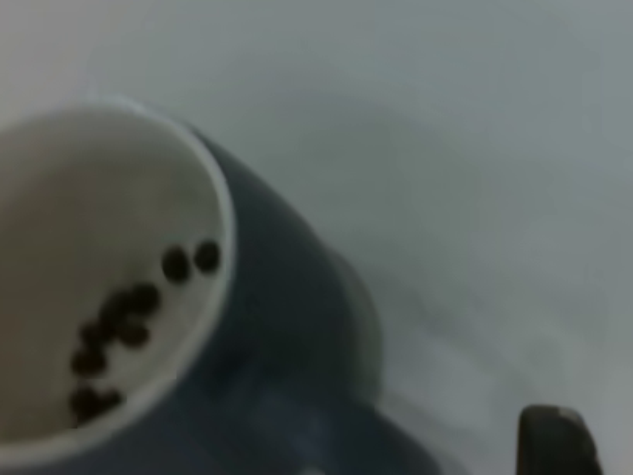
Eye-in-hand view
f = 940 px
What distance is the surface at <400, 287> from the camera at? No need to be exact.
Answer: roughly 25 centimeters
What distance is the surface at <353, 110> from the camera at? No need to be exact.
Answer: roughly 27 centimeters
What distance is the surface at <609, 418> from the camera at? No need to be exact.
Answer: roughly 22 centimeters
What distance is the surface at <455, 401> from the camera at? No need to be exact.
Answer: roughly 23 centimeters
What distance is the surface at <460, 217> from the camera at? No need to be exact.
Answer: roughly 25 centimeters
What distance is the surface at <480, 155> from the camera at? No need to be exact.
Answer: roughly 25 centimeters
